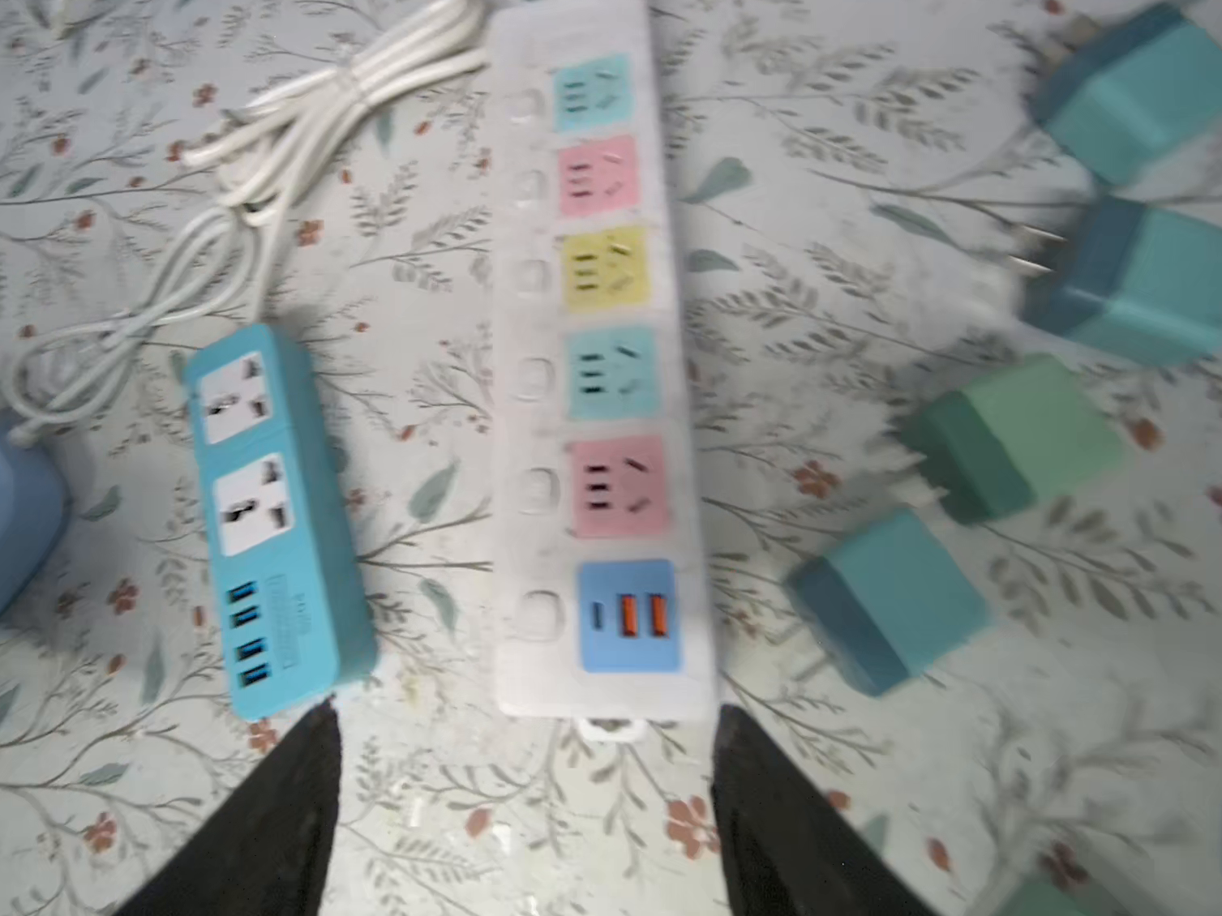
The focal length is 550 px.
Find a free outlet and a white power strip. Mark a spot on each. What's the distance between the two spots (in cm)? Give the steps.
Free outlet: at (619, 468), depth: about 20.1 cm
White power strip: at (602, 584), depth: about 19.2 cm
Difference in the image plane: about 3.8 cm
Depth difference = 20.1 - 19.2 = 0.9 cm
Distance = sqrt(difference in the image plane^2 + depth difference^2) = sqrt(3.8^2 + 0.9^2) = 3.9 cm
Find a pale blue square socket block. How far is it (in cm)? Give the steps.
Pixel: (592, 87)
Edge pixels: (553, 97), (630, 88)
Size in pixels = sqrt((630 - 553)^2 + (97 - 88)^2) = 78 px
Real size: about 3.5 cm
Distance = focal length * real size / size in pixels = 550 * 3.5 / 78 = 24.7 cm
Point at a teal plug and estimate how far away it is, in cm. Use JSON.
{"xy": [1143, 90], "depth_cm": 19.3}
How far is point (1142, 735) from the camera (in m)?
0.171
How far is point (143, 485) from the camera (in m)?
0.289
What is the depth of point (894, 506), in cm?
20.3
